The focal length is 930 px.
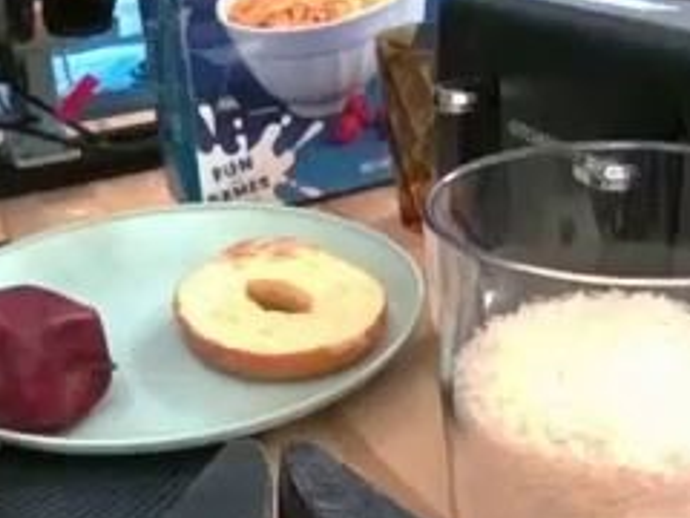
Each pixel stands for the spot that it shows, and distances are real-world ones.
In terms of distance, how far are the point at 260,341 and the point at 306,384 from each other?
2.6 centimetres

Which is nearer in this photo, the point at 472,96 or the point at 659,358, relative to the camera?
the point at 659,358

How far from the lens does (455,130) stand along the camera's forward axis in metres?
0.38

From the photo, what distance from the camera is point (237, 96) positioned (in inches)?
23.60

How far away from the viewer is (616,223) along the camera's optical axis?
0.26 meters

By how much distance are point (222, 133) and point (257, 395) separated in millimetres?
262

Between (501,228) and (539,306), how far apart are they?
0.05 metres

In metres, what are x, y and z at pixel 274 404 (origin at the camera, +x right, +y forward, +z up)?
(-0.029, 0.377, -0.059)

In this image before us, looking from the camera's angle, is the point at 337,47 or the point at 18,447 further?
the point at 337,47

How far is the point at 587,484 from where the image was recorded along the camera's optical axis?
0.706 feet

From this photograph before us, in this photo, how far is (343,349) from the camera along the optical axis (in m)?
0.39

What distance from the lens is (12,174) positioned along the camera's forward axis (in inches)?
27.48

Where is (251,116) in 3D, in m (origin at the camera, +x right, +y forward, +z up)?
(-0.062, 0.608, 0.090)

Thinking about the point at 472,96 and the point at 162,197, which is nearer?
the point at 472,96

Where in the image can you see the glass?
(625,395)

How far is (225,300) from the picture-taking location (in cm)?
41.7

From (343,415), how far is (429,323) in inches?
3.26

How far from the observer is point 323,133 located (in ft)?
2.08
